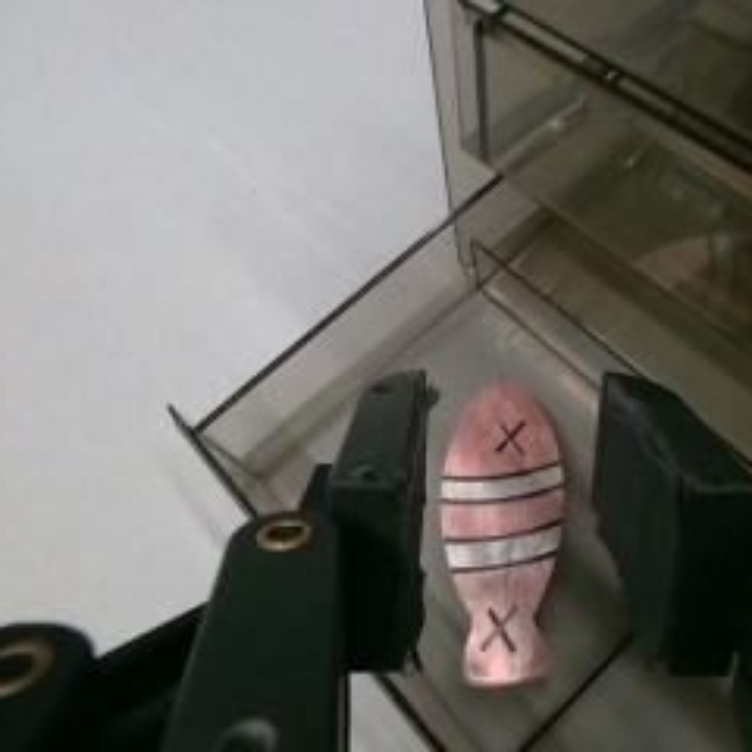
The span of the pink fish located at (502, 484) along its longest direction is 5.2 cm.
